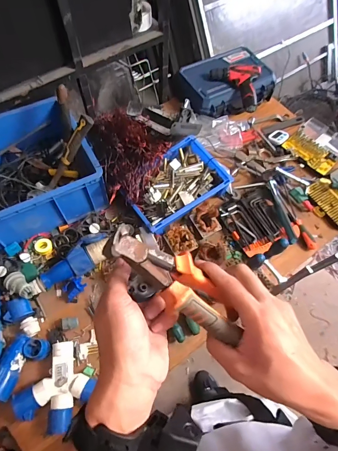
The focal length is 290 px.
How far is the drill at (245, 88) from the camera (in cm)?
107.9
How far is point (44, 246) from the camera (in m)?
0.84
